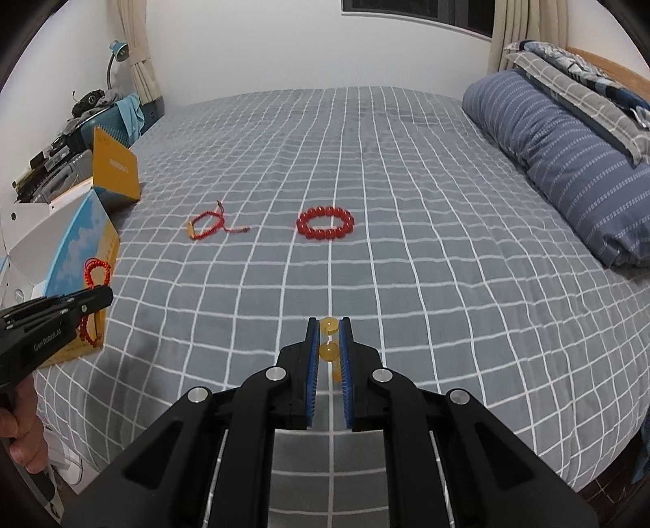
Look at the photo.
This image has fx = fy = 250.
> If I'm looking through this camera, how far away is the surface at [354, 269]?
284 millimeters, roughly.
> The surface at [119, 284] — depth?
I'd estimate 269 millimeters.
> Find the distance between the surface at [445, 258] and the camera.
Approximately 295 millimeters.
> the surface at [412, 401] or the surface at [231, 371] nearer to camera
The surface at [412, 401], by the look of it.
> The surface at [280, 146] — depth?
That's 581 millimeters.
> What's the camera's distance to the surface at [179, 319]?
Roughly 241 millimeters from the viewpoint.
